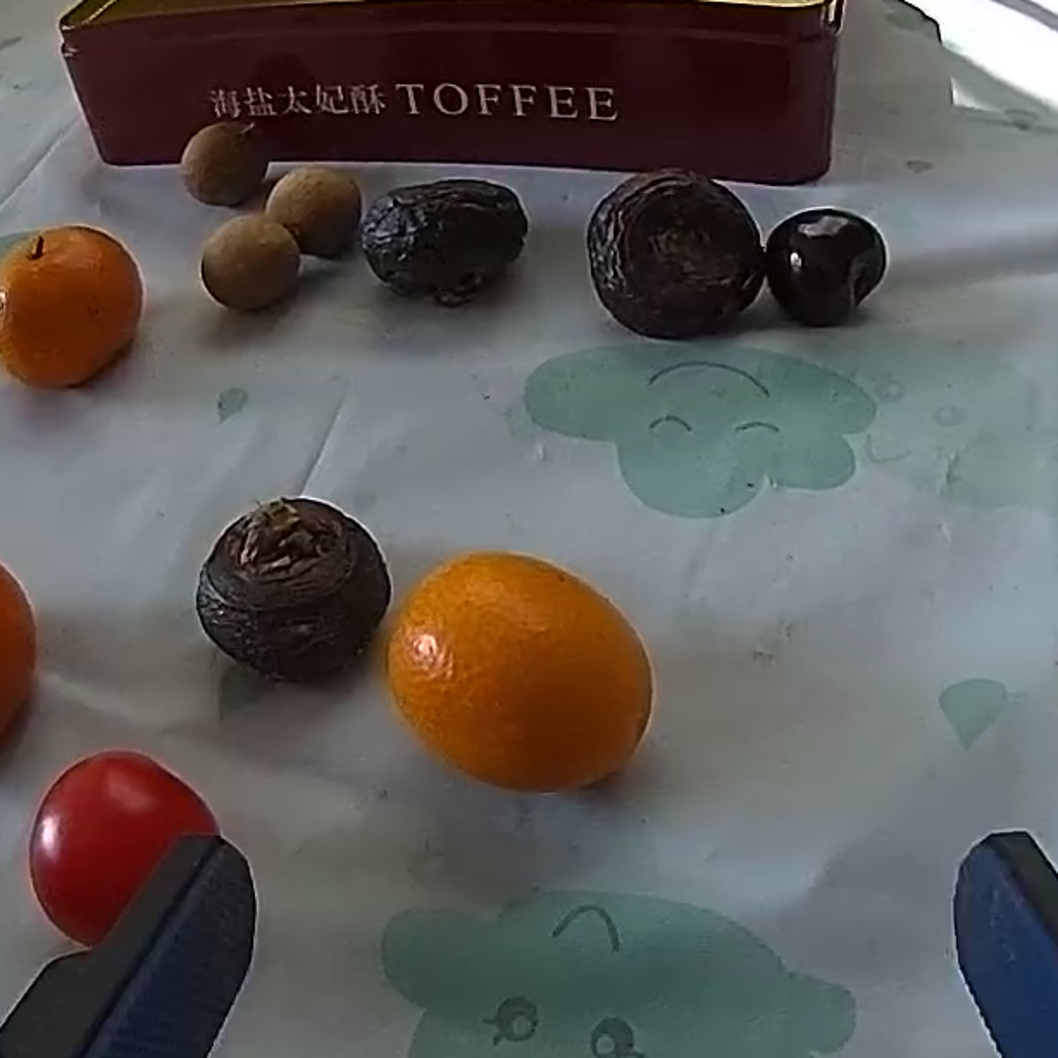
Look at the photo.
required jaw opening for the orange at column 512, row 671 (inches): 1.6
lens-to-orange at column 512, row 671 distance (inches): 5.8
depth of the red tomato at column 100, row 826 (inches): 5.5
